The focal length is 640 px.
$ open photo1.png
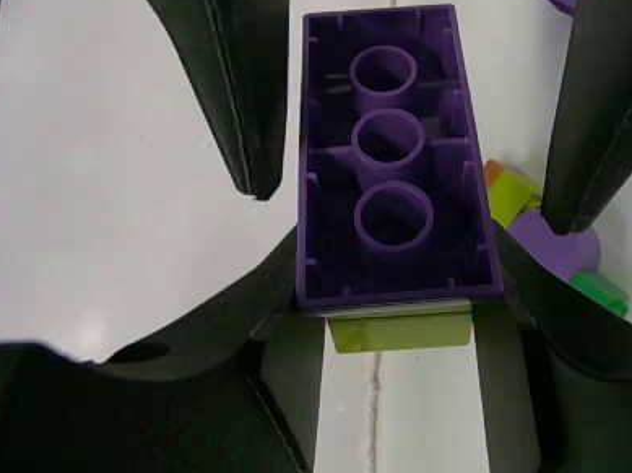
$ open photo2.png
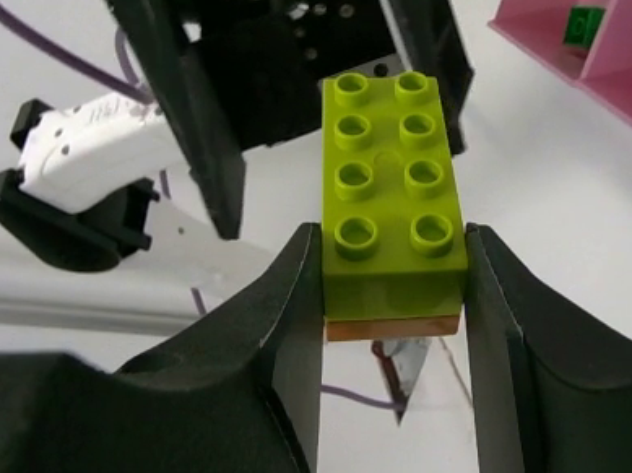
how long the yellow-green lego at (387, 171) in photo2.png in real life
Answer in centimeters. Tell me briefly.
It comes to about 6.4 cm.
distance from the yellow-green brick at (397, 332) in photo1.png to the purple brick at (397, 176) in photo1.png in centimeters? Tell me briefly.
~3.1 cm
